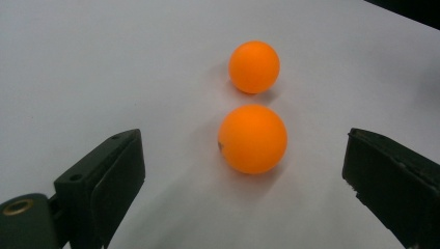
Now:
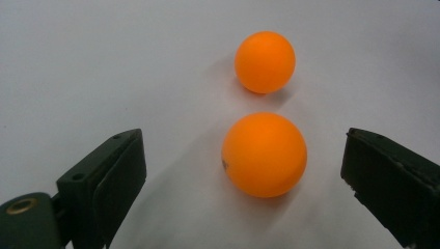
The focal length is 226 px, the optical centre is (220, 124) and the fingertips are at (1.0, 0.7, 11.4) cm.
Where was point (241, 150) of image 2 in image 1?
[234, 132]
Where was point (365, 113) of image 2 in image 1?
[341, 111]
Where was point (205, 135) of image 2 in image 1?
[204, 127]
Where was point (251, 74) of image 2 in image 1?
[243, 77]
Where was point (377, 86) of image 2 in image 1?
[352, 89]
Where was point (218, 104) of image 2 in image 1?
[214, 102]
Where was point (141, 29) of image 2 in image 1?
[144, 38]
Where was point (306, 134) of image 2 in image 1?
[290, 127]
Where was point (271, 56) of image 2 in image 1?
[259, 61]
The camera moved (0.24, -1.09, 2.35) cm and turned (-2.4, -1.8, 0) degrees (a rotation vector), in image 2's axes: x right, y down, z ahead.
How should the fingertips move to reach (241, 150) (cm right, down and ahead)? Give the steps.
In image 1: (234, 132)
Lens distortion: small
Corrected for the turn = (234, 132) rotated by (2.4, 1.8, 0) degrees = (241, 123)
Disparity in y = 123 - 150 = -27 px
Pixels from centre = 123 - 124 = -1 px
Depth = (focal length * move down - pixels from centre * move ahead) / disparity = (226 * (-1.09) - (-1) * 2.35) / (-27) = (-246.34 - (-2.35)) / (-27) = -243.99 / (-27) = 9.0 cm
Right of the camera = (x - centre x) * depth / focal length = (241 - 220) * 9.0 / 226 = 0.8 cm
Down from the camera = (y - centre y) * depth / focal length = (150 - 124) * 9.0 / 226 = 1.0 cm
Offset = (right, down, depth) - fingertips = (0.8, 1.0, 9.0) - (1.0, 0.7, 11.4) = (-0.2, 0.3, -2.4) cm
Between the fingers? yes
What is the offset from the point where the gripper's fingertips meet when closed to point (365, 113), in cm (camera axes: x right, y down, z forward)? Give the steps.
In image 1: (341, 111)
Lens distortion: small, but there's too little parallax to triangulate reliably
Estimated depth ≈ 16.5 cm
Right of the camera = (x - centre x) * depth / focal length = (365 - 220) * 16.5 / 226 = 10.6 cm
Down from the camera = (y - centre y) * depth / focal length = (113 - 124) * 16.5 / 226 = -0.8 cm
Offset = (right, down, depth) - fingertips = (10.6, -0.8, 16.5) - (1.0, 0.7, 11.4) = (9.6, -1.5, 5.1) cm
Between the fingers? no
